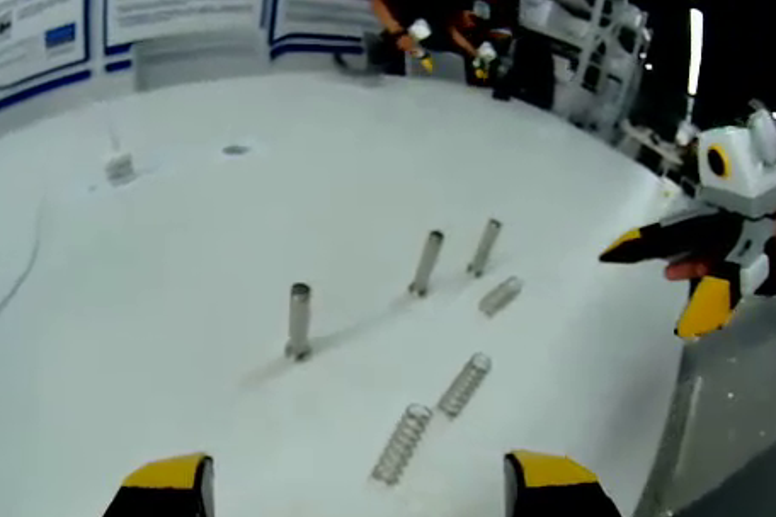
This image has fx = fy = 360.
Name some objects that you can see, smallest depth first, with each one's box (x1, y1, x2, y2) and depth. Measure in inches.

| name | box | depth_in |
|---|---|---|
| metal spring | [371, 405, 432, 486] | 7.8 |
| metal cylindrical rod | [286, 284, 311, 361] | 8.8 |
| metal spring | [437, 354, 492, 418] | 9.1 |
| metal cylindrical rod | [408, 231, 444, 298] | 11.5 |
| metal cylindrical rod | [468, 219, 502, 277] | 12.7 |

